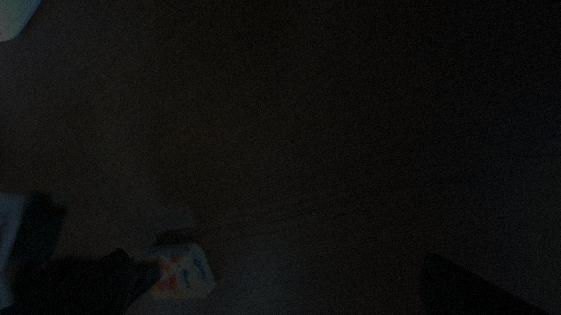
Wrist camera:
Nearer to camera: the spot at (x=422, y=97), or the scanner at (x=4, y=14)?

spot at (x=422, y=97)

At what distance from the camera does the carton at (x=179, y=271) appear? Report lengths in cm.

28.6

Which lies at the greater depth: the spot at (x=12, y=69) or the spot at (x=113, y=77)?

spot at (x=12, y=69)

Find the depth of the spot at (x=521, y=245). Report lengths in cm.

19.2

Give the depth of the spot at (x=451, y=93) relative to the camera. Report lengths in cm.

17.9

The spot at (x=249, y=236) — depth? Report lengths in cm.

27.2

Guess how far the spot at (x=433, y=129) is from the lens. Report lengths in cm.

18.9

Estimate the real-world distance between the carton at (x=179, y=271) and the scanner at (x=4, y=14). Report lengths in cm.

27.9

